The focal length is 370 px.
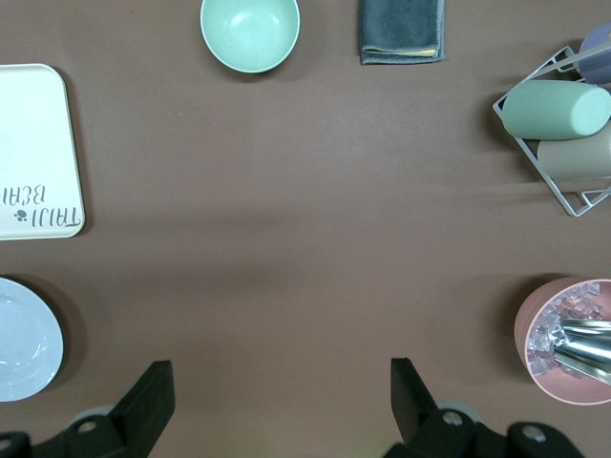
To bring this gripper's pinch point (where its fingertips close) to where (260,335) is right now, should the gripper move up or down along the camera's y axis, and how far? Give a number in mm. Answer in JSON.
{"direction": "down", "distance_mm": 119}

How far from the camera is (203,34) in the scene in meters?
0.50

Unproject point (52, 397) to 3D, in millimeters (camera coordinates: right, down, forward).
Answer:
(-454, 298, 652)

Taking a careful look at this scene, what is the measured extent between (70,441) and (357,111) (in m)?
0.54

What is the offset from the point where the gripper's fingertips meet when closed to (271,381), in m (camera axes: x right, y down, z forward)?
(-0.052, 0.203, 0.477)

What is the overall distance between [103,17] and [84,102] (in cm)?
12.8

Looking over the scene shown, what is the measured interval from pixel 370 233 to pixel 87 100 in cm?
48.8

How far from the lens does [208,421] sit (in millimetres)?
656

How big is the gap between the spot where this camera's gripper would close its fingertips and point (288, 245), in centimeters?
43.8

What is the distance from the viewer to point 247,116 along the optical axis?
0.57 meters

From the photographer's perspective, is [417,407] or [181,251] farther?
[181,251]

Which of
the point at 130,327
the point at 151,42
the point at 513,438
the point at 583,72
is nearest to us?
the point at 513,438

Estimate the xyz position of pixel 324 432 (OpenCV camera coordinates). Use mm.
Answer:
(29, 362, 657)

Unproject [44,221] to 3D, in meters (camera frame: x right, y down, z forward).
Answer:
(-0.428, -0.014, 0.595)

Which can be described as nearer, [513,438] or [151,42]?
[513,438]

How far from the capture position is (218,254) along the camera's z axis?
23.78 inches

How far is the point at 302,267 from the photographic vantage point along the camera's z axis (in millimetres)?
606

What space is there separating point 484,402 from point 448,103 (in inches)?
20.13

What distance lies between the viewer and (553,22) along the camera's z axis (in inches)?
21.16

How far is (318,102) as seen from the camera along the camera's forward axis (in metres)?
0.56

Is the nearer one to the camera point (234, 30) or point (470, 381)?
point (234, 30)

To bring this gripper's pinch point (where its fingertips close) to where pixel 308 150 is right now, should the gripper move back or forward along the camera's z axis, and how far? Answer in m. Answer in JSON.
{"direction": "forward", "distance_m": 0.410}

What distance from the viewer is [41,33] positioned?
0.55m

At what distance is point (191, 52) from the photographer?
55.1 cm

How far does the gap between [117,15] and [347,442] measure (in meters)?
0.79

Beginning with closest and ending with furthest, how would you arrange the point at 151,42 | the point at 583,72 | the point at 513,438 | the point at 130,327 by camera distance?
the point at 513,438, the point at 583,72, the point at 151,42, the point at 130,327

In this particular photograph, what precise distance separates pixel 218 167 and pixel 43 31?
32.5 cm
